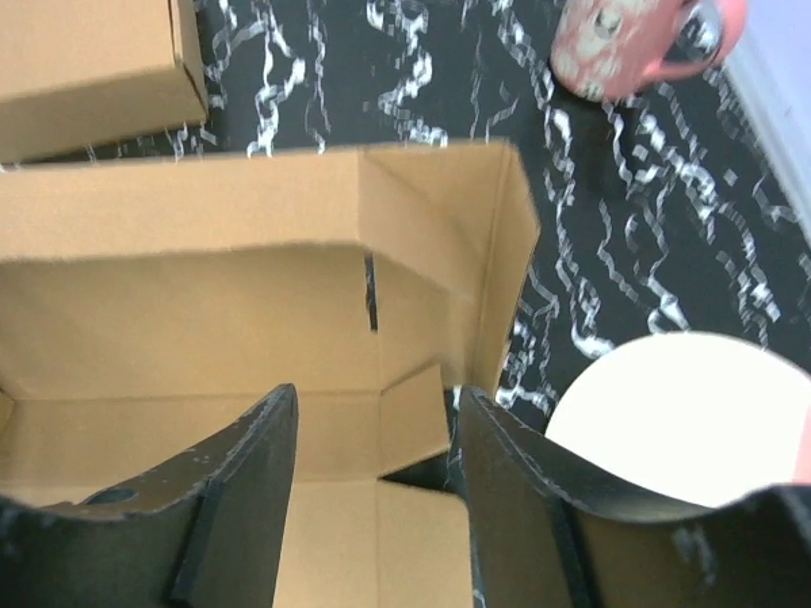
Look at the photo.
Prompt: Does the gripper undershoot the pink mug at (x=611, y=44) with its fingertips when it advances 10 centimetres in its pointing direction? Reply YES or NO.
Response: YES

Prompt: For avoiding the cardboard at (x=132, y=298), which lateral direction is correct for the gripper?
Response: right

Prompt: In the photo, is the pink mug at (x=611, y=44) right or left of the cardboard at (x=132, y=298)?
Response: right

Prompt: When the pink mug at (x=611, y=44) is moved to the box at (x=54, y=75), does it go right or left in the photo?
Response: left

